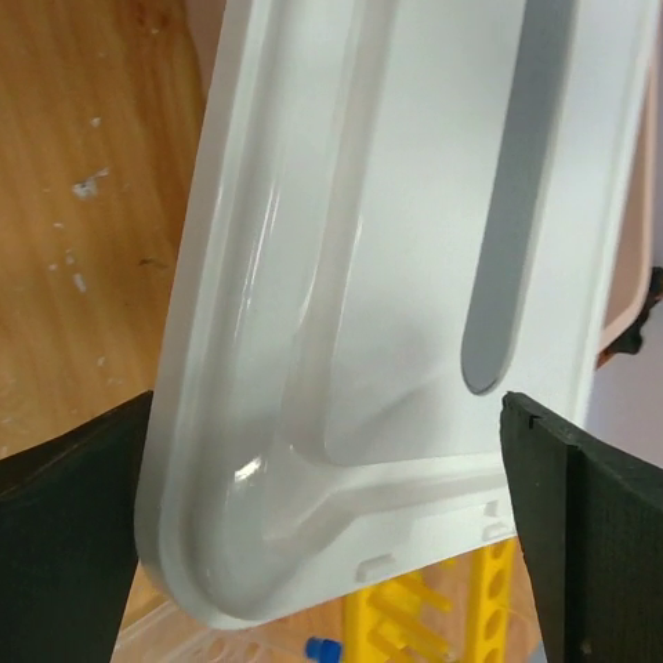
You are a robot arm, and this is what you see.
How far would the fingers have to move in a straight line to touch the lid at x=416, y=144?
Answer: about 0.07 m
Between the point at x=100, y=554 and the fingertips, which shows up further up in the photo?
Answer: the fingertips
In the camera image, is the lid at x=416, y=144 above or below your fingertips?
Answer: above
